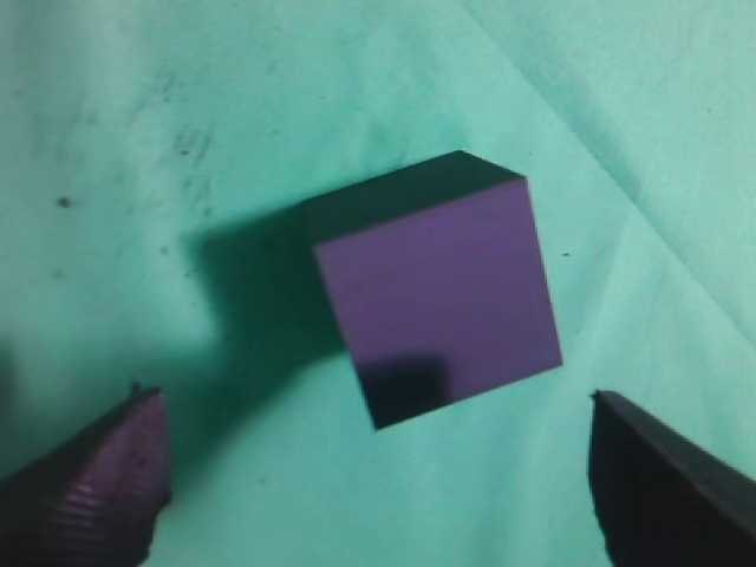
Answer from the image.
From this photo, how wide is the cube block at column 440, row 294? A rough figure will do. 2 in.
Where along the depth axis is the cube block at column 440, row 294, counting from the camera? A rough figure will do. 6 in.
